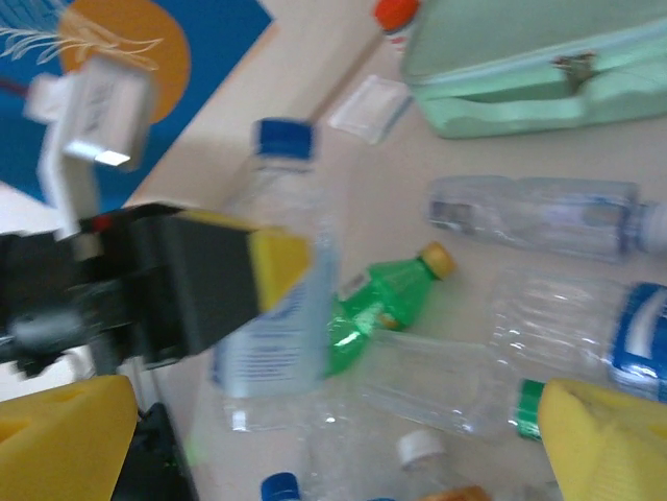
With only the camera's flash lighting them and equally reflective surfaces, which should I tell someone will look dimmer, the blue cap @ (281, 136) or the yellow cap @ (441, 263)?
The yellow cap
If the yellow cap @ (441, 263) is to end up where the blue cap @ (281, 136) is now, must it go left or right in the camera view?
Left
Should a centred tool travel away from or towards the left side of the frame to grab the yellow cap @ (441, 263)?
Away from
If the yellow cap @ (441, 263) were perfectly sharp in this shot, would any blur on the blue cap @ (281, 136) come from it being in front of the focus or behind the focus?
In front of the focus
